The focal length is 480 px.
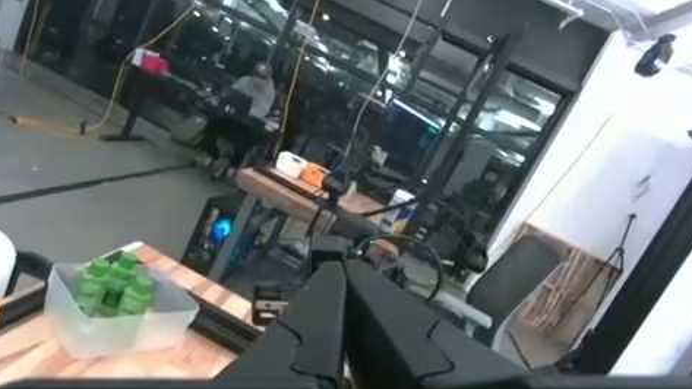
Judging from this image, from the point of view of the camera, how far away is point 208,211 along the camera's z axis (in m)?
2.667

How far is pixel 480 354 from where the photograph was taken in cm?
6.5

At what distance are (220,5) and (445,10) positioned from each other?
2147mm

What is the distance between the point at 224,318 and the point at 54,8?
17.447ft

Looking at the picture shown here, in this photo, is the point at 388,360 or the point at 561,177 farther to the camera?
the point at 561,177

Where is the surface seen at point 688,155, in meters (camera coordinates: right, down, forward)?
(2.908, -0.331, 4.291)

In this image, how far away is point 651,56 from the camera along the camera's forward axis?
4.244 m

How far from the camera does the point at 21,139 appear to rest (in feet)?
11.035

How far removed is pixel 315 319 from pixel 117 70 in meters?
5.340

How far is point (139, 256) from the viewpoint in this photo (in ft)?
2.855

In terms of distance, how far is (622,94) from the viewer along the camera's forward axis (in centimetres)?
439.8

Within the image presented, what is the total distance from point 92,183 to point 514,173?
3.685m

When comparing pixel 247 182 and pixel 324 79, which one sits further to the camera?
pixel 324 79

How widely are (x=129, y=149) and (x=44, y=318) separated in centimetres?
417.7

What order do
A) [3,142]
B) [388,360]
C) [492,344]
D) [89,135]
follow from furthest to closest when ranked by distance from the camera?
1. [89,135]
2. [3,142]
3. [492,344]
4. [388,360]

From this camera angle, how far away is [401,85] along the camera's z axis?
14.879 ft

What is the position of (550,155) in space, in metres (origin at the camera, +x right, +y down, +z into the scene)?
(1.877, -0.358, 4.549)

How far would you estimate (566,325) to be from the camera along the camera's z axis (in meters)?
4.644

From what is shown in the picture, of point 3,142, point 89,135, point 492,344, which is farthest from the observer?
point 89,135

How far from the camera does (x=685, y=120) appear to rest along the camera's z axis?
428.5cm

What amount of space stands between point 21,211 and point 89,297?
2404 millimetres

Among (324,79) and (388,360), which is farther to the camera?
(324,79)

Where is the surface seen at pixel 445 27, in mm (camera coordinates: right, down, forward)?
(909, -1552, 4483)
